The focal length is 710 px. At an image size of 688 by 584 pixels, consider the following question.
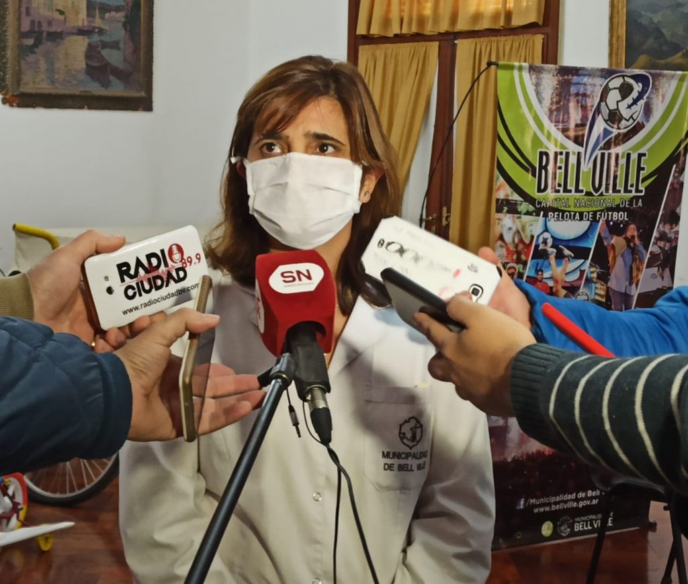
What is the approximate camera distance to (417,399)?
4.10 feet

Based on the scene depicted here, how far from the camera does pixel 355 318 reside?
50.5 inches

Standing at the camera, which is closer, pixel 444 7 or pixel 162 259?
pixel 162 259

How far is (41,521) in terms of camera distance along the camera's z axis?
119 inches

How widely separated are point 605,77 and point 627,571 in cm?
191

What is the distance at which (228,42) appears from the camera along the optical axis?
4.57 m

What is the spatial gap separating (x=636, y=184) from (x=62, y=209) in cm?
307

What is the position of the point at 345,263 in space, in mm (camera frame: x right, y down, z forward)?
(3, -56, 1398)

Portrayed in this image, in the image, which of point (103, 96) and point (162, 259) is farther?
point (103, 96)

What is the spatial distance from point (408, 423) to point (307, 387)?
0.58m

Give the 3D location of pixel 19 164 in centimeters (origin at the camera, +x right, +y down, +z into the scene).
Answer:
(-182, -72, 402)

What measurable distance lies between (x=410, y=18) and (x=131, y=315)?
155 inches

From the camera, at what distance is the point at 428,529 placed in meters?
1.21

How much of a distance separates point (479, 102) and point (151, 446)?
3592 millimetres

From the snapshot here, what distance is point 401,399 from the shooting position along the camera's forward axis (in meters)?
1.25

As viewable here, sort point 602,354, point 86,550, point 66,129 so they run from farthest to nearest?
point 66,129 → point 86,550 → point 602,354

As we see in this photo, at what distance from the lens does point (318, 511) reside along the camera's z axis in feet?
3.92

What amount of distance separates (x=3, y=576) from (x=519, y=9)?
392 centimetres

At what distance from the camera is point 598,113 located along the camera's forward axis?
9.00 feet

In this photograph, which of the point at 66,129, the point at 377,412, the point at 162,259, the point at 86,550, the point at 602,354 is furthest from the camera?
the point at 66,129

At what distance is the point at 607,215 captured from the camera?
2740 millimetres

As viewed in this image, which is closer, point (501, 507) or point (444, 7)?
point (501, 507)

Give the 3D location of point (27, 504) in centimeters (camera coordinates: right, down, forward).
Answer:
(-131, 88, 294)
